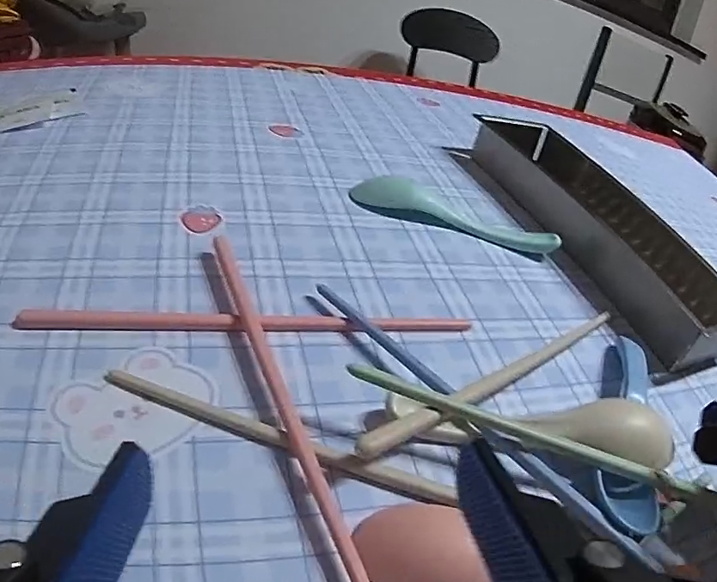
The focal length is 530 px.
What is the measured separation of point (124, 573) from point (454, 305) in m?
0.22

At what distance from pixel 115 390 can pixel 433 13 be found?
120.6cm

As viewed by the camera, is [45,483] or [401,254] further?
[401,254]

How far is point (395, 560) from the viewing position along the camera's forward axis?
0.16 metres

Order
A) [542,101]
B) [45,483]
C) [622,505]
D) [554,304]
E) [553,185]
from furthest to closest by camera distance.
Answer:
[542,101]
[553,185]
[554,304]
[622,505]
[45,483]

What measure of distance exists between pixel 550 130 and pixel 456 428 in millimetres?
376

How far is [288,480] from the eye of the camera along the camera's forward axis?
7.38 inches

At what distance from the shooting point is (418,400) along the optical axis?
7.94 inches

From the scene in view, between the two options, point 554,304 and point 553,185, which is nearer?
point 554,304

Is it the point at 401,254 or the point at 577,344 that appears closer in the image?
the point at 577,344

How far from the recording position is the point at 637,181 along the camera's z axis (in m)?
0.57

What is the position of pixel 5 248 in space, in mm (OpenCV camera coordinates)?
(-195, -26, 248)

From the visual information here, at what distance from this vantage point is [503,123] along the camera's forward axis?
0.47m

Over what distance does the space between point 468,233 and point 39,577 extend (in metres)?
0.34

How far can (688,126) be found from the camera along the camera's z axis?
1349 millimetres

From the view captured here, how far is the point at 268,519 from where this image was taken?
17.3 centimetres

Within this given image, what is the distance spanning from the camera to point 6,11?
582 millimetres

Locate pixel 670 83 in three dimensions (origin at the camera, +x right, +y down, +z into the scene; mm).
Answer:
(1173, -774, 1618)

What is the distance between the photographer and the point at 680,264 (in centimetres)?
36.0

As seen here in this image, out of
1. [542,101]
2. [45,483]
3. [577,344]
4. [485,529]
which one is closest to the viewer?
[485,529]

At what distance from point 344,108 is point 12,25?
56.2 cm

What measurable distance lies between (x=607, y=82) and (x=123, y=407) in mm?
1832

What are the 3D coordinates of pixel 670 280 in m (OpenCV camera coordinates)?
(0.250, -0.011, 0.371)
